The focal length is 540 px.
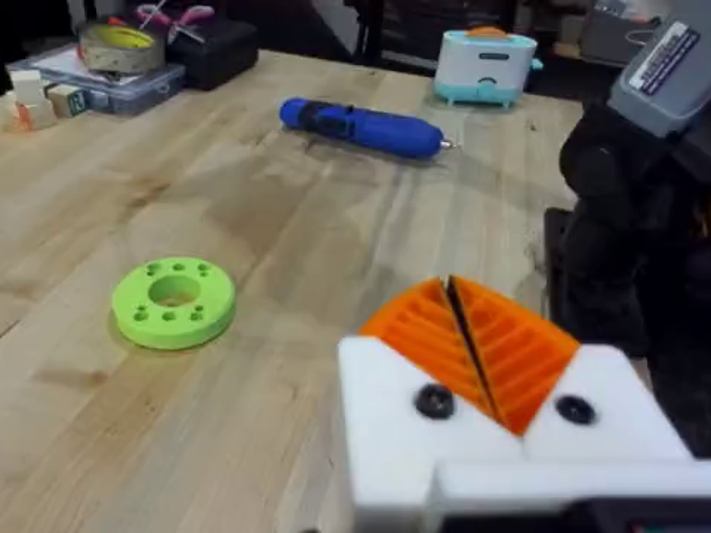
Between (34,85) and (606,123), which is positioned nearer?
(606,123)

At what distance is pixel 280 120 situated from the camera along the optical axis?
2.333 feet

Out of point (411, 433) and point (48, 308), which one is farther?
point (48, 308)

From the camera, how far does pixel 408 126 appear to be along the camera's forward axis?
25.09 inches

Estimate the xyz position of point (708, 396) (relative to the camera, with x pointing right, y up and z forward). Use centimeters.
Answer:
(85.3, -31.4, 136.7)

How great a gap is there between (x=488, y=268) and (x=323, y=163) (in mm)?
238

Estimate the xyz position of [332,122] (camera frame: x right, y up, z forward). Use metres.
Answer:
(-0.029, 0.176, 0.660)

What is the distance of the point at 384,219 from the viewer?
541 mm

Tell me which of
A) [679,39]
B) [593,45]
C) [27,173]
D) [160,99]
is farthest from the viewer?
[593,45]

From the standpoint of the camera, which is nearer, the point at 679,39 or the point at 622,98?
the point at 679,39

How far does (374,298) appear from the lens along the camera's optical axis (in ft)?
1.450

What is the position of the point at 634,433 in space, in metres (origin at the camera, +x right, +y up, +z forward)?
(0.055, -0.033, 0.110)

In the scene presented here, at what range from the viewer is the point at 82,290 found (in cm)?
40.7

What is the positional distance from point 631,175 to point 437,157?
0.300m

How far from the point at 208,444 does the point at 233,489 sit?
0.109ft

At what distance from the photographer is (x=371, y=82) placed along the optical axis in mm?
876

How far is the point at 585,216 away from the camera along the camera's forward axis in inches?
17.06

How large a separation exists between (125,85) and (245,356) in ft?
1.527

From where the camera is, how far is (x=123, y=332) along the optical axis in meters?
0.368

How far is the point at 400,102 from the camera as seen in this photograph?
0.813 metres

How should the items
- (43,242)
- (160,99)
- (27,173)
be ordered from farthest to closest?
(160,99) > (27,173) > (43,242)

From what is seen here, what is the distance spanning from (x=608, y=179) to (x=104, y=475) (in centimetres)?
37.9

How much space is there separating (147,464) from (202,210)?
0.903ft
